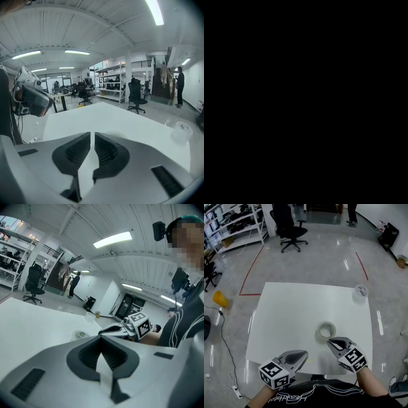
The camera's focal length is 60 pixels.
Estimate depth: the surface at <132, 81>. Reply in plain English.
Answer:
Depth: 2.06 meters.
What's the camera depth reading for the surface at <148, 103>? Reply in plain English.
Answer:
Depth: 2.70 meters.
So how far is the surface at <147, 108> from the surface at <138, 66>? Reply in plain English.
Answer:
~6.19 meters
